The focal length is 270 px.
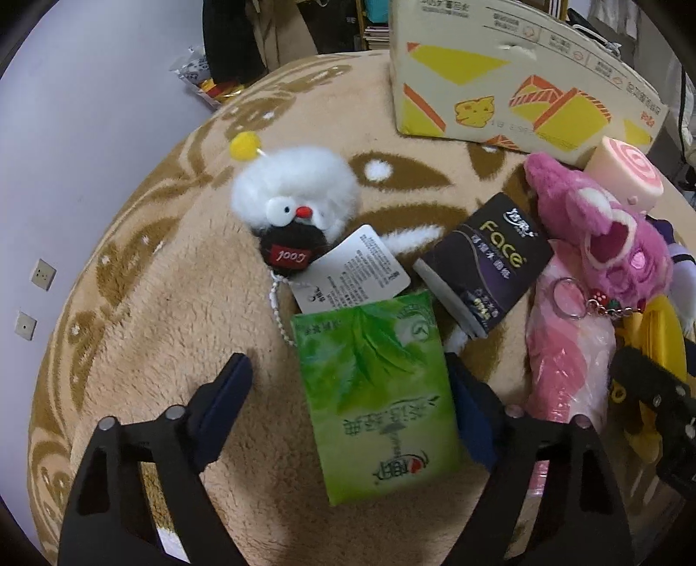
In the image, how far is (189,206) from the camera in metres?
0.18

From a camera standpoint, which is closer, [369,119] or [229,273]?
[229,273]

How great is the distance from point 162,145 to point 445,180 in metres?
1.10

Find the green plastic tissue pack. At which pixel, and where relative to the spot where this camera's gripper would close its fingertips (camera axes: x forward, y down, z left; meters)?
(373, 392), offset (-0.047, 0.001, -0.010)

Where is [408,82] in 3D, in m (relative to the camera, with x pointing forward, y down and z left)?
(0.126, -0.122, -0.039)

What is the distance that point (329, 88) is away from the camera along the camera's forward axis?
22.3cm

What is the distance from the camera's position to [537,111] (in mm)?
117

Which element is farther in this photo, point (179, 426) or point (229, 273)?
point (229, 273)

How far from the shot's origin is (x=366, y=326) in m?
0.09

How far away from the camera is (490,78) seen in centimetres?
10.8

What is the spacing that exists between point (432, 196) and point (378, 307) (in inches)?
3.39

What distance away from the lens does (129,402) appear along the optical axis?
0.372ft

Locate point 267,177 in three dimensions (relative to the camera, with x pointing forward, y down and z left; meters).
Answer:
(0.106, -0.045, 0.033)

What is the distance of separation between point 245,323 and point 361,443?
82 mm

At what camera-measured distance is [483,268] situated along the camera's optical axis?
4.19 inches

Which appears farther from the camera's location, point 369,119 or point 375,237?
point 369,119

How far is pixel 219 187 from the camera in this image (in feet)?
0.58

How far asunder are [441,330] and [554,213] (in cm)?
9.7
